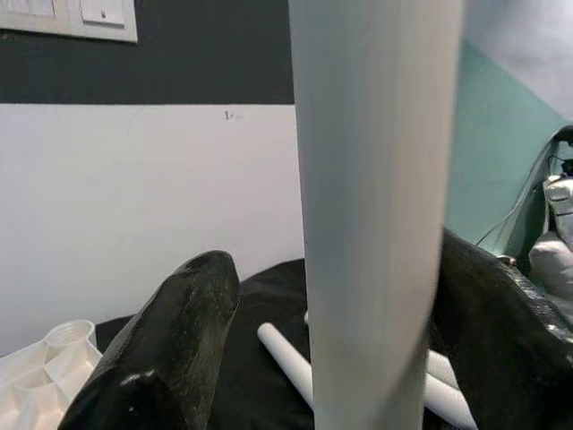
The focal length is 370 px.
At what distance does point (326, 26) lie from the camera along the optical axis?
0.06 m

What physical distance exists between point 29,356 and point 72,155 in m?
0.26

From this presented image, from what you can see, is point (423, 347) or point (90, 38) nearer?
point (423, 347)

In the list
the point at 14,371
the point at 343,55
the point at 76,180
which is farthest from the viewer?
the point at 76,180

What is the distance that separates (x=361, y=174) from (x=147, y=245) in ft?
1.89

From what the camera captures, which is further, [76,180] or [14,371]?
[76,180]

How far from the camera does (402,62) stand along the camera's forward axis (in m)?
0.06

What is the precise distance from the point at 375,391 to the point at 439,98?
65 mm

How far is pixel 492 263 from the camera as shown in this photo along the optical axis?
0.238 feet

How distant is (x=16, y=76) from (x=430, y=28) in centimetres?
54.9

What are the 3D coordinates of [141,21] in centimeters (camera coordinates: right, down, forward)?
(-21.1, -27.1, 50.9)

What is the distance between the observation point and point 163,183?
1.895 ft

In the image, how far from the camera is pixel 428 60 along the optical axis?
0.06 m

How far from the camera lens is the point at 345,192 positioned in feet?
0.23

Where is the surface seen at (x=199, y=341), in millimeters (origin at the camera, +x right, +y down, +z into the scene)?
(-18, 25, 69)

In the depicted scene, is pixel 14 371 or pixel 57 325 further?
pixel 57 325

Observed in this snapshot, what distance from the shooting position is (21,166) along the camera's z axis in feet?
1.55

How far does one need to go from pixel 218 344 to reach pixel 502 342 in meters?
0.06

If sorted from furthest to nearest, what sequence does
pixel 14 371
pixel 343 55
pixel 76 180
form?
pixel 76 180
pixel 14 371
pixel 343 55

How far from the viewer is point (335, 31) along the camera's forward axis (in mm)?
63

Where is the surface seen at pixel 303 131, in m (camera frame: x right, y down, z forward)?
(0.003, -0.017, 0.077)

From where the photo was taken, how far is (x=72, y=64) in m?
0.47

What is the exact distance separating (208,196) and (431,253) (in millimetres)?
577
